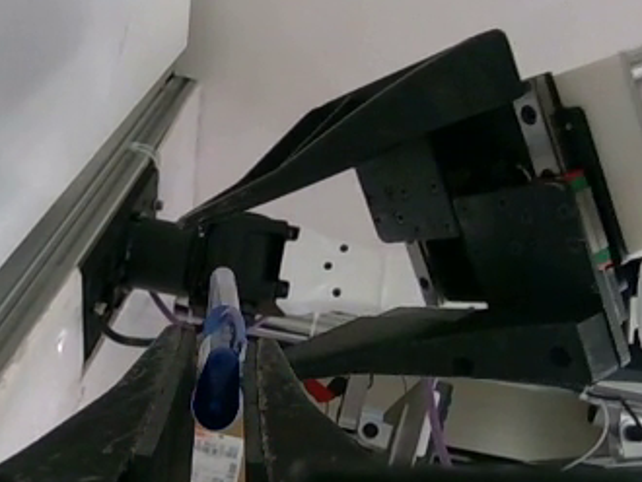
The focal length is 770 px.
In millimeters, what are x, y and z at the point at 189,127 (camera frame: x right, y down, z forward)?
(-148, -127, 849)

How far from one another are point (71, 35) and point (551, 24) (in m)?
0.530

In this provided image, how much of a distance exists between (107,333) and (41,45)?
0.967ft

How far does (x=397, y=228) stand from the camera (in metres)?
0.295

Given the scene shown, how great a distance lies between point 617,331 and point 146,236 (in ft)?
1.519

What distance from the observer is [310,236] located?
0.616 m

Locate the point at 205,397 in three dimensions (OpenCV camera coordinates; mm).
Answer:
(-20, 27, 131)

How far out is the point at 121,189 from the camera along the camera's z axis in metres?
0.624

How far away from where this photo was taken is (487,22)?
2.666ft

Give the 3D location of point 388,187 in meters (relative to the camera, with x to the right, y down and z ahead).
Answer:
(0.024, -0.020, 0.291)

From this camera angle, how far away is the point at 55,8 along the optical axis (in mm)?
424

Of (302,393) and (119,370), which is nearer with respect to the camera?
(302,393)

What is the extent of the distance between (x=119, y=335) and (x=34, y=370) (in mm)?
211

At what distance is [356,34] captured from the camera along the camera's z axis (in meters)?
0.831

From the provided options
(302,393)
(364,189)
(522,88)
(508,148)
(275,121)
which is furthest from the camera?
(275,121)

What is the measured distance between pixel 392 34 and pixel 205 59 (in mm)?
208

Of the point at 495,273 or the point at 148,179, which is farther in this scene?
the point at 148,179

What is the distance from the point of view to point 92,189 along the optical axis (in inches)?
22.53

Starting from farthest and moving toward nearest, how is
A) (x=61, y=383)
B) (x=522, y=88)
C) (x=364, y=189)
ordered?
(x=61, y=383), (x=364, y=189), (x=522, y=88)

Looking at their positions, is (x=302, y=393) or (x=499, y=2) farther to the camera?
(x=499, y=2)

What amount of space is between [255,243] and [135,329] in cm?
22.7

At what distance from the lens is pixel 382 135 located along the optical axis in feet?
0.790

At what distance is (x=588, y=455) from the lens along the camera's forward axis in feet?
3.306
